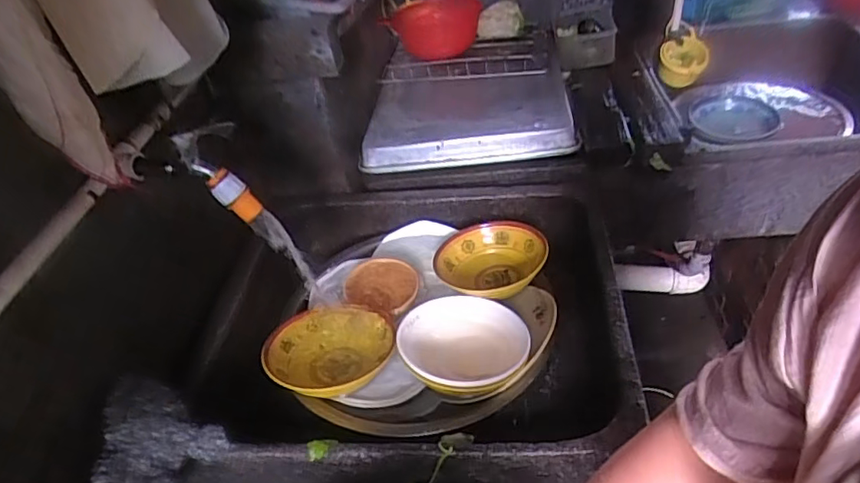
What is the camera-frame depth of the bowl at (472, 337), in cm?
75.6
